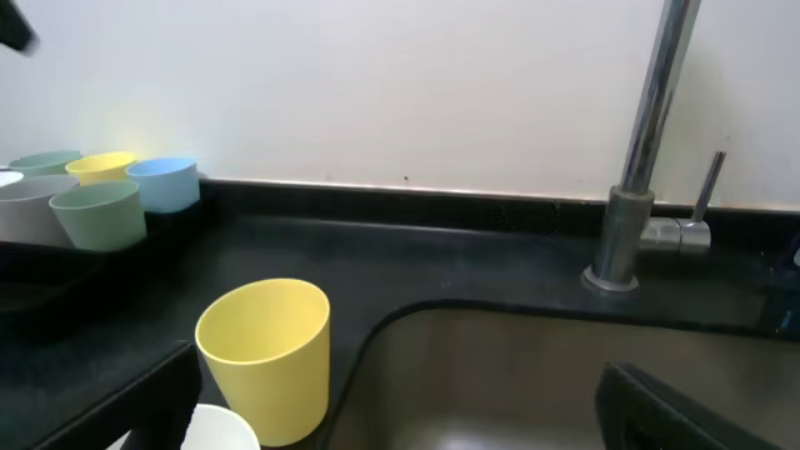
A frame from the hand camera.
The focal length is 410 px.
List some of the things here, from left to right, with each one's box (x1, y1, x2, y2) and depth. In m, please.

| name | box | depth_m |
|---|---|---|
| gray cup | [0, 175, 79, 248] | 0.408 |
| black tray | [0, 201, 205, 339] | 0.408 |
| light green cup | [9, 151, 82, 179] | 0.534 |
| light green cup | [50, 180, 146, 251] | 0.386 |
| yellow cup | [65, 152, 136, 185] | 0.521 |
| light blue cup | [126, 158, 200, 214] | 0.463 |
| yellow cup | [195, 279, 330, 446] | 0.276 |
| metal sink | [324, 309, 800, 450] | 0.304 |
| metal faucet | [584, 0, 700, 292] | 0.347 |

